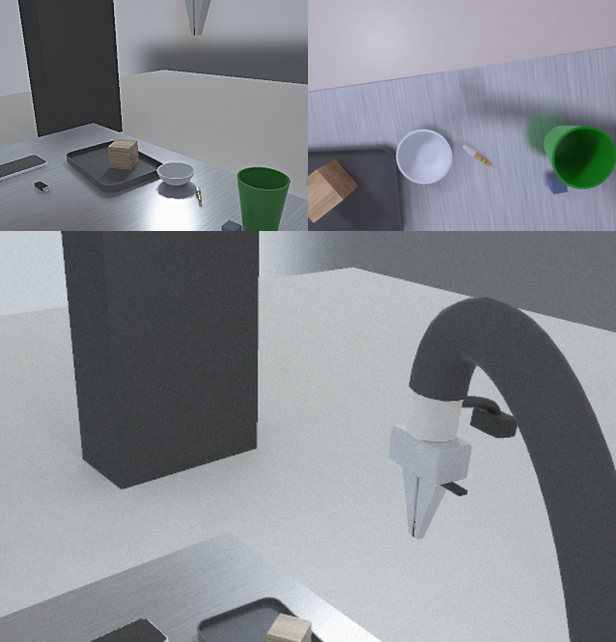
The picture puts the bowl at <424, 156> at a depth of 43.8cm.
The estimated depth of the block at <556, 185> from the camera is 41.9cm.
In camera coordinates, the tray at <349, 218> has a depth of 45.3cm.
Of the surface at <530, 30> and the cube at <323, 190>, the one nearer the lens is the cube at <323, 190>.
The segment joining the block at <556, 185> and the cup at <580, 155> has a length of 5.6cm.
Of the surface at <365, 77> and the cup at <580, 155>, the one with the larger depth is the surface at <365, 77>.
